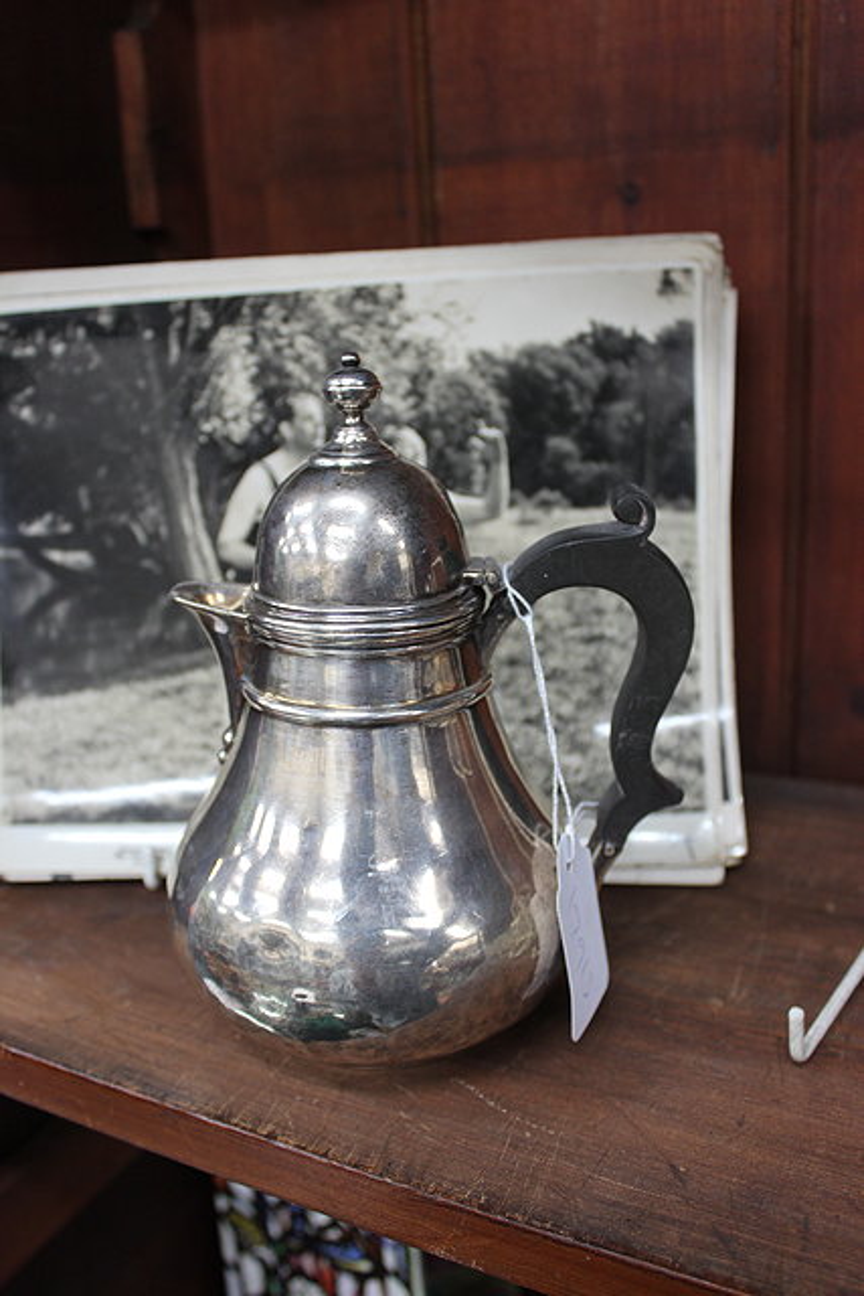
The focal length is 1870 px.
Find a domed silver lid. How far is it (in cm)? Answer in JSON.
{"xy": [357, 521], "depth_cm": 51.9}
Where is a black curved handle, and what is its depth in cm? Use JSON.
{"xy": [652, 649], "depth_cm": 56.1}
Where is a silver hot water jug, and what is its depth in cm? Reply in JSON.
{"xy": [395, 762], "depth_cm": 52.8}
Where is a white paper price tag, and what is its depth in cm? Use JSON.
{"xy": [581, 930], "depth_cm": 55.0}
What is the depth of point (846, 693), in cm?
71.8
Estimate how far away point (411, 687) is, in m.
0.53
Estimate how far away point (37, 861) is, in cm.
66.4
